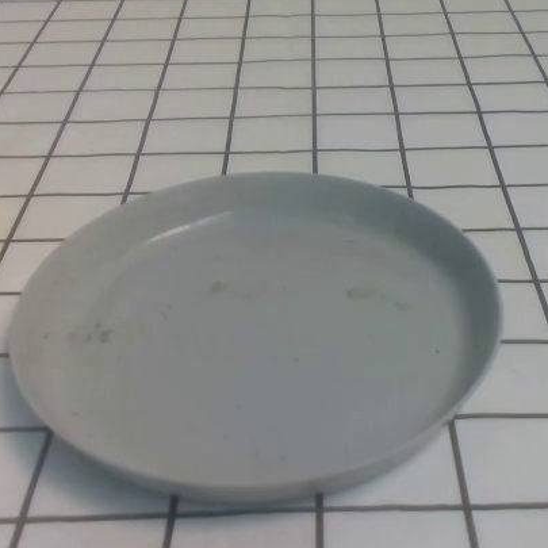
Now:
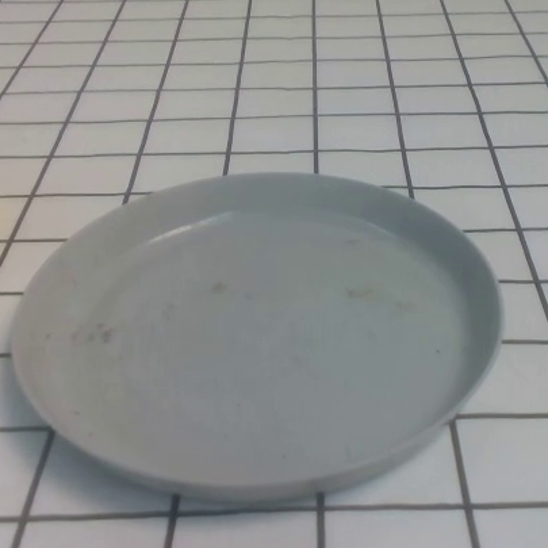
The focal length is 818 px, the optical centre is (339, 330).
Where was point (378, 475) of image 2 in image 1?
[377, 476]
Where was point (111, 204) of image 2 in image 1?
[109, 204]
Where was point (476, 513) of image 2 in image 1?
[476, 514]
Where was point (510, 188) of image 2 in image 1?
[509, 188]
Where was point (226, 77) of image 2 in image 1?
[225, 77]
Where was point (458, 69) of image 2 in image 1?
[457, 68]
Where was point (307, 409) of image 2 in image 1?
[306, 409]
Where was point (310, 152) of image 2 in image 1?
[309, 151]
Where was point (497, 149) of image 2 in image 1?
[496, 148]
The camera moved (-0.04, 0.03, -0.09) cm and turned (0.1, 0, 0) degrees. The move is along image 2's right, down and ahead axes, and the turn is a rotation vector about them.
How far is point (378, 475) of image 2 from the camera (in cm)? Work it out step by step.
Same point in image 1: (377, 476)
Lens distortion: small
With the camera's turn undone = (377, 476) rotated by (-0.1, 0, 0) degrees = (377, 477)
Parallax in y = 477 − 475 = 2 px, too small to triangulate
Depth ≈ 28.6 cm
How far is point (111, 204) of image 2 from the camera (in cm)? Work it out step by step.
Same point in image 1: (109, 204)
Lens distortion: small
With the camera's turn undone = (109, 204) rotated by (-0.1, 0, 0) degrees = (109, 205)
Parallax in x = 109 − 111 = -2 px, too small to triangulate
Depth ≈ 41.9 cm
